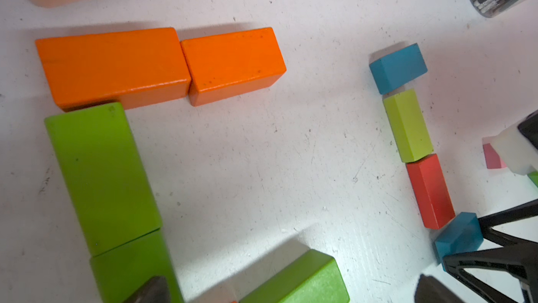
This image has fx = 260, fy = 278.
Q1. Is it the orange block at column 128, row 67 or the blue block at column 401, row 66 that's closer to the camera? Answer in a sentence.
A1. For the orange block at column 128, row 67 versus the blue block at column 401, row 66, closer to the camera is the orange block.

